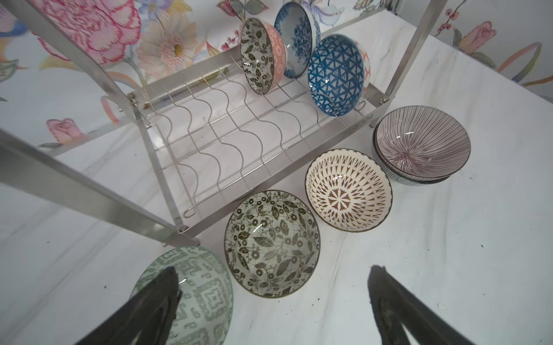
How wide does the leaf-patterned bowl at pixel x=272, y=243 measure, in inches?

4.6

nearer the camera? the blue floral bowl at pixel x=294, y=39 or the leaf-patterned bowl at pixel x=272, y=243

leaf-patterned bowl

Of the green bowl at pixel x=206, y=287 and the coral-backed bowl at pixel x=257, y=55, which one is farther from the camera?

coral-backed bowl

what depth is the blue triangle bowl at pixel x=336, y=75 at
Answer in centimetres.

31.3

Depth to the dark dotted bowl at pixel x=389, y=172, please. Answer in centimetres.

27.4

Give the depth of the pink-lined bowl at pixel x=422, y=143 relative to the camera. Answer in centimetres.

30.9

